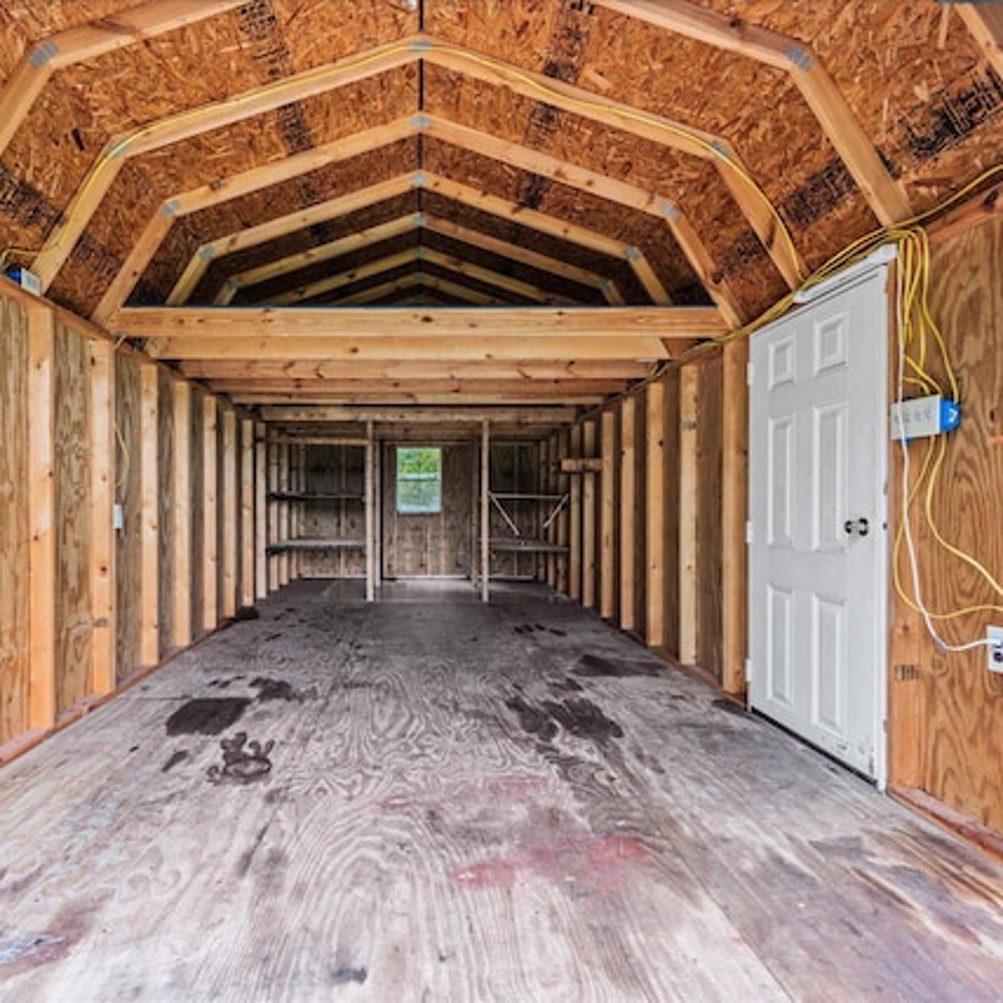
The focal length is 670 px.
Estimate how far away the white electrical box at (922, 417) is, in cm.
235.4
